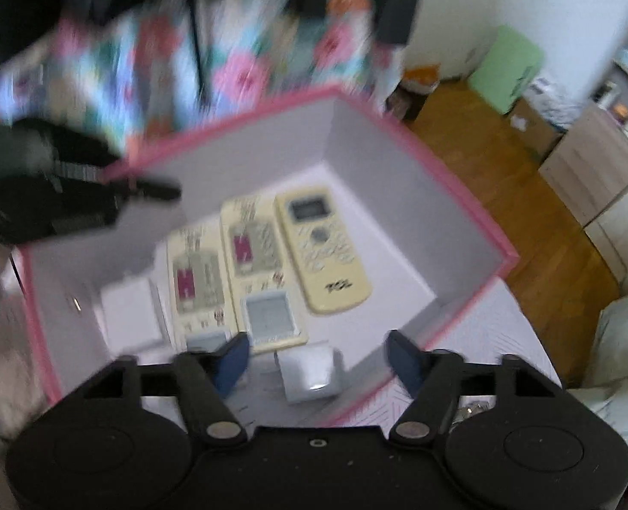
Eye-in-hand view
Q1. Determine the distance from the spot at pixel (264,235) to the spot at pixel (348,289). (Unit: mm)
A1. 86 mm

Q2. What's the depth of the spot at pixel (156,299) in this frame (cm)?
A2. 24.2 cm

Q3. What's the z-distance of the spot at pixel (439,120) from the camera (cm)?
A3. 161.6 cm

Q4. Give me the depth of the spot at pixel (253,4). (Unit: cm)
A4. 53.7 cm

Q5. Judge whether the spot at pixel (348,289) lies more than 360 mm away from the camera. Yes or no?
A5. no

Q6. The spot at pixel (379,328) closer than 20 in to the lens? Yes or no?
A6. yes

